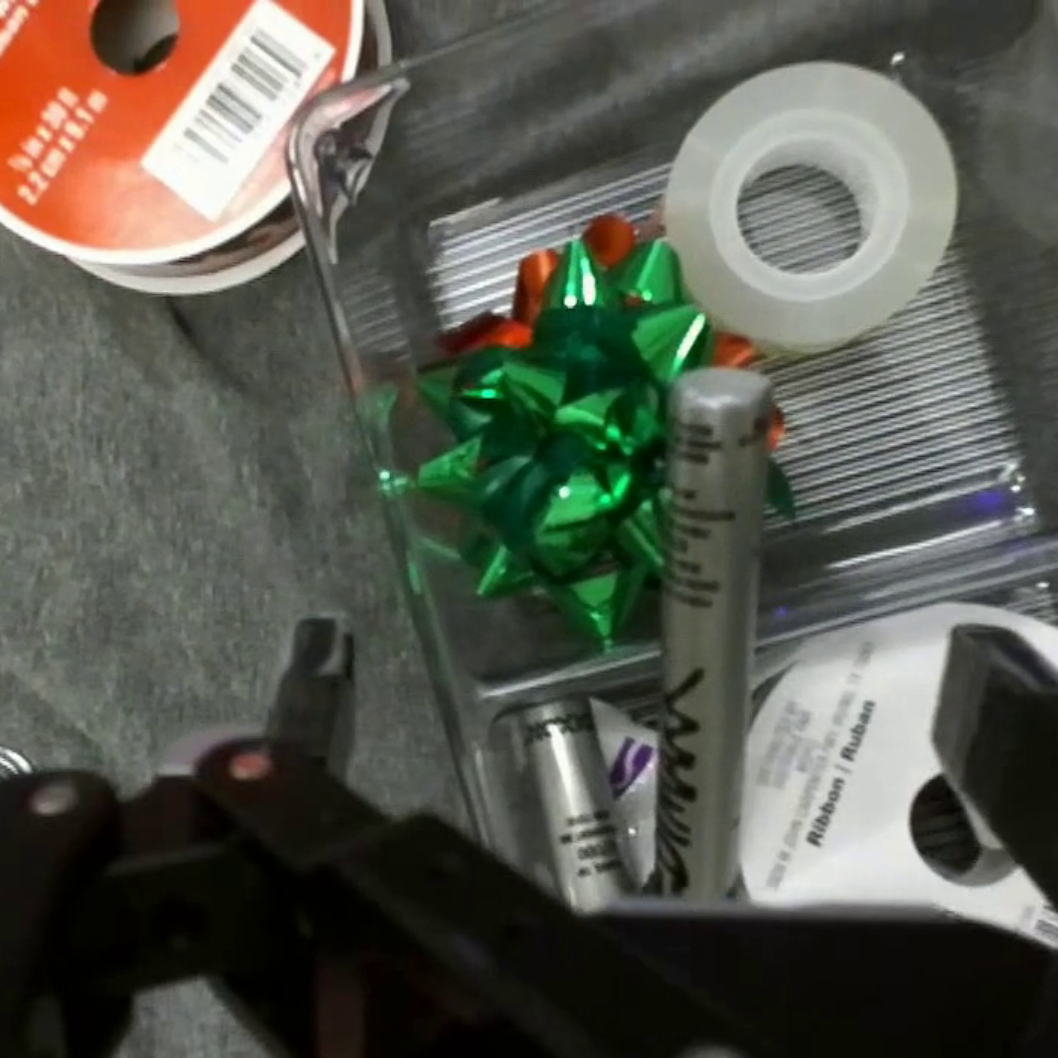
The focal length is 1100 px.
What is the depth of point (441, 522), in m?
0.224
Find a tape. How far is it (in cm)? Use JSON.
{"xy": [827, 117], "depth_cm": 21.6}
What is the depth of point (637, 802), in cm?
22.1
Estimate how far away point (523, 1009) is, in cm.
7.5
